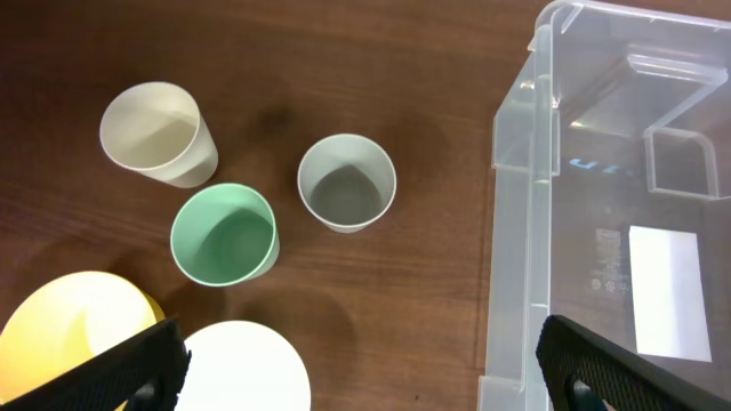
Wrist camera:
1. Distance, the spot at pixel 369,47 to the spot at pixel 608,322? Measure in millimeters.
About 379 millimetres.
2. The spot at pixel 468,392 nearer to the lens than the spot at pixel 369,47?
Yes.
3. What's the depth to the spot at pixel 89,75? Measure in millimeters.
About 394 millimetres.
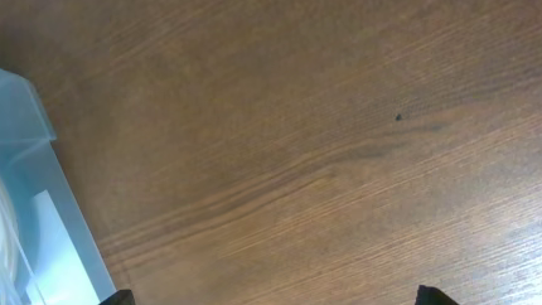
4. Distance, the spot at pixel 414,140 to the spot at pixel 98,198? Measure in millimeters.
About 287 millimetres.
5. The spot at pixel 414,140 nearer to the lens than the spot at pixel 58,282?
Yes.
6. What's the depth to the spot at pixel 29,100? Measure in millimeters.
About 382 millimetres.
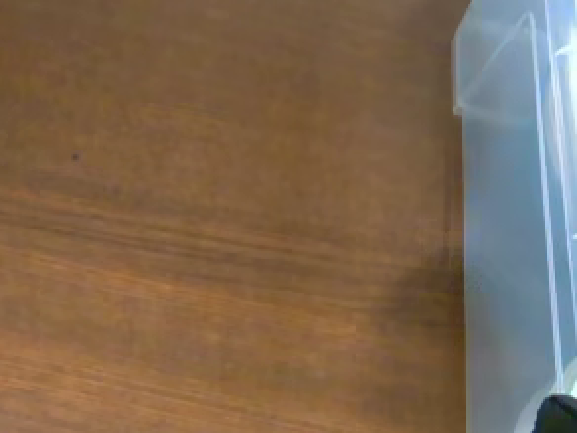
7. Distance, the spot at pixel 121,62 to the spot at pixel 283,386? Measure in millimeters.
About 209 millimetres.
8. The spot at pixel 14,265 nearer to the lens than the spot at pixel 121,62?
Yes.
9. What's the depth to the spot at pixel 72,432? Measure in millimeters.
About 288 millimetres.
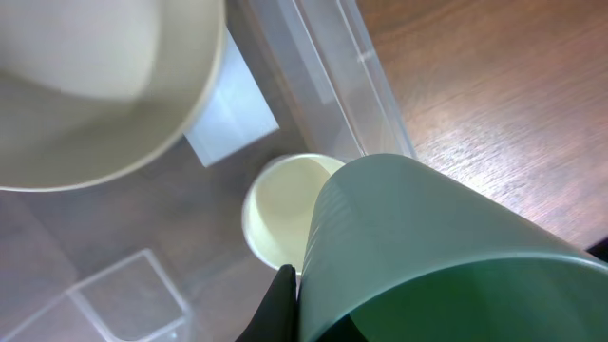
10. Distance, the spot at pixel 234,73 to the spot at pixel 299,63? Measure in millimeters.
About 55 millimetres.
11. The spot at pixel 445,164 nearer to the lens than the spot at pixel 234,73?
No.
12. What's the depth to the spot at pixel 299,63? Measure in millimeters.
About 258 millimetres.
